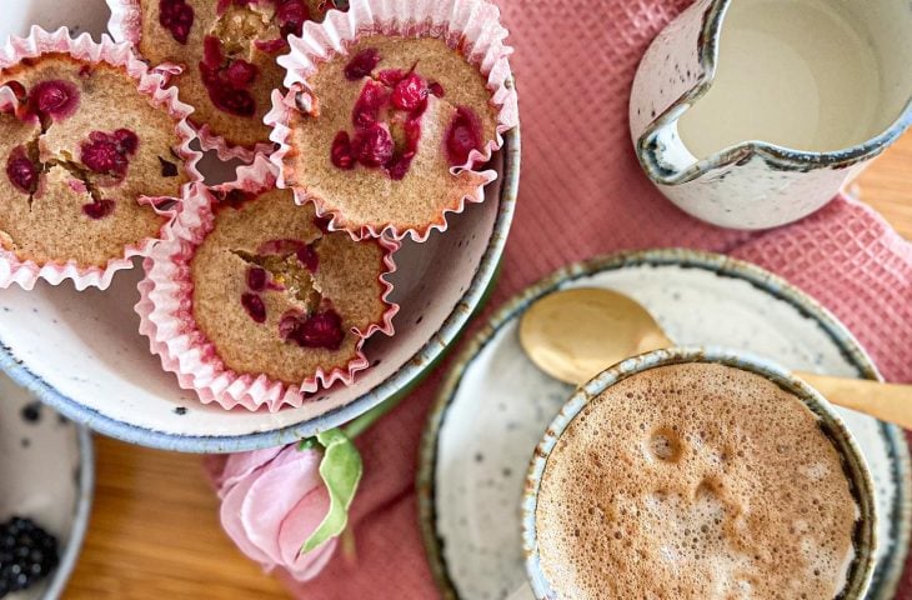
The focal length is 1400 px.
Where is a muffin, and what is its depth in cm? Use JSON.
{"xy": [262, 296], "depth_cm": 40.8}
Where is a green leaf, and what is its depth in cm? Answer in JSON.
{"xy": [336, 484], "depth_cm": 42.5}
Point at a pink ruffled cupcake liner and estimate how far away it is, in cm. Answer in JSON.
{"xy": [184, 326], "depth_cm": 40.9}
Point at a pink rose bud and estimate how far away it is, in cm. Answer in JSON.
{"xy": [274, 506], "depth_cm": 42.6}
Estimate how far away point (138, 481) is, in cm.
46.6
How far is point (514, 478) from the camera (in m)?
0.438
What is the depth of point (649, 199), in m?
0.441
